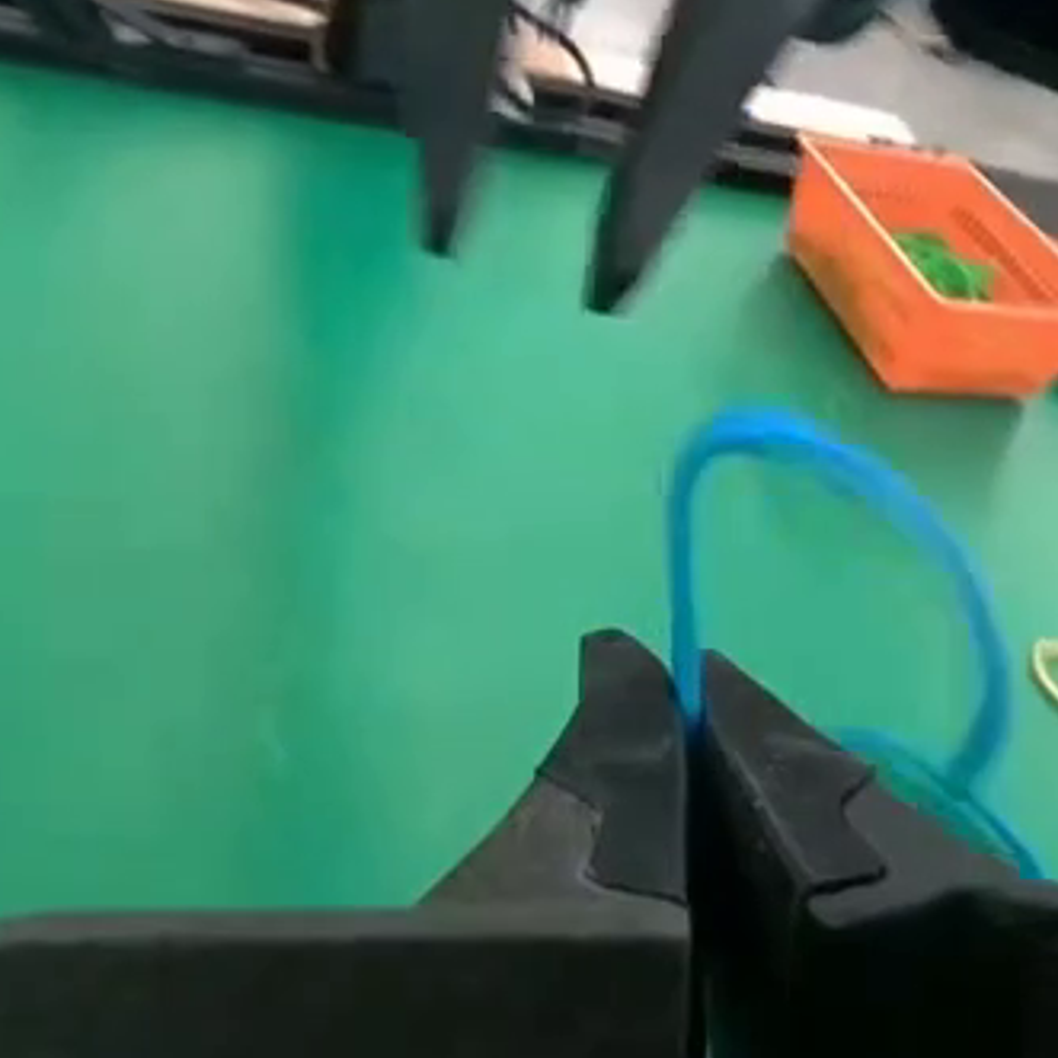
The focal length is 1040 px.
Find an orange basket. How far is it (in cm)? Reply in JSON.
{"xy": [995, 346], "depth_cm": 46.3}
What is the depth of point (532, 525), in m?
0.35
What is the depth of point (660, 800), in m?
0.07
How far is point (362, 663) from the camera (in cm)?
29.1
